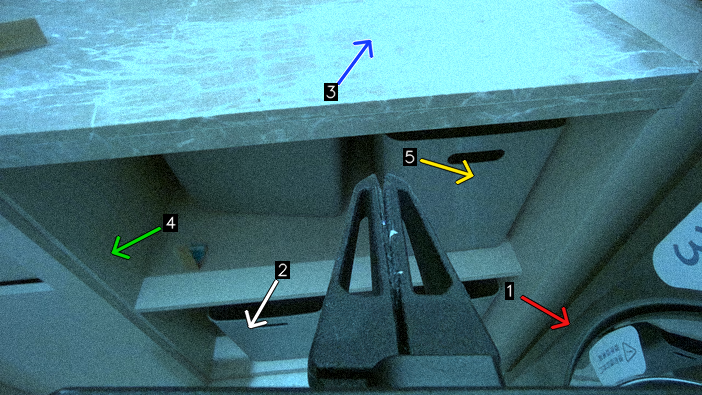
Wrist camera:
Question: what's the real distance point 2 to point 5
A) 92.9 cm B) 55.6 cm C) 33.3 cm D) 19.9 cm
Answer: B

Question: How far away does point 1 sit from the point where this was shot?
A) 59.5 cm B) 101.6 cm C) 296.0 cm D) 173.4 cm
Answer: A

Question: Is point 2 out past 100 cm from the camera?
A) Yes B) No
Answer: B

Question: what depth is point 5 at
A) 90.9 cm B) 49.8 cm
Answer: B

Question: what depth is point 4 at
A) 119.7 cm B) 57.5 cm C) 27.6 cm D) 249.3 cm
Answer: B

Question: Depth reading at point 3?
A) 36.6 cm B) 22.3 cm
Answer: A

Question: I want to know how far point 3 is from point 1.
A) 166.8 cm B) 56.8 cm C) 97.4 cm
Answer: B

